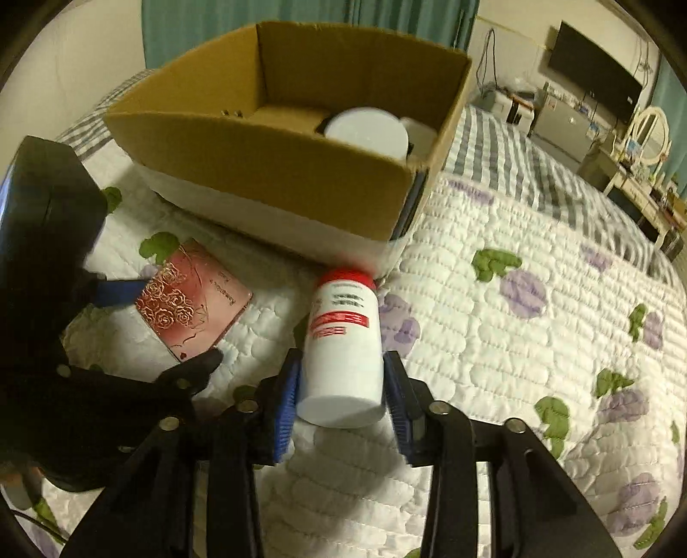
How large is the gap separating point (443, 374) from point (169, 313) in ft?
0.534

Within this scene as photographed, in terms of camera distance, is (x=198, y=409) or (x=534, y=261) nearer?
(x=198, y=409)

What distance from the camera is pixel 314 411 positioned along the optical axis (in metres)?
0.102

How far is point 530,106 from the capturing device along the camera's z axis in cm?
93.3

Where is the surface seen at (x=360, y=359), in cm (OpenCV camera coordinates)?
(0.7, 2.8, 10.3)

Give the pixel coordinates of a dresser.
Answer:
(636,172)

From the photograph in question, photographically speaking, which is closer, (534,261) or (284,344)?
(284,344)

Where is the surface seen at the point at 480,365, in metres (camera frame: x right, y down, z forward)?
(0.078, 0.043, 0.131)

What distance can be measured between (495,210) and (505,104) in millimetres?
1465

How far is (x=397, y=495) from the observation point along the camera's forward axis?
3.79 inches

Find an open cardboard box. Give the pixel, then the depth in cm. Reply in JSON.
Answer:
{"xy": [275, 172], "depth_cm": 9.5}

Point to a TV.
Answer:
[597,73]

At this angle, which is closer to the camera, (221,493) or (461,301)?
(221,493)

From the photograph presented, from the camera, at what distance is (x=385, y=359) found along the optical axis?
0.114 meters

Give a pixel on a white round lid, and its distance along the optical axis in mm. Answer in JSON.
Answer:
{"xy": [365, 129], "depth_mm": 86}

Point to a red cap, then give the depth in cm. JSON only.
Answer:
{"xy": [347, 276], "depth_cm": 13.5}

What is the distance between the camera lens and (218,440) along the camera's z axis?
61 mm

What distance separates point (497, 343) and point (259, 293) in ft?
0.484

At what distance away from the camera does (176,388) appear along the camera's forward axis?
0.099 meters

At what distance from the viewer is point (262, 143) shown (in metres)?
0.083

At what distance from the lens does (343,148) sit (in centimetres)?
7.5

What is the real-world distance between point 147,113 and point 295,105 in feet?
0.677
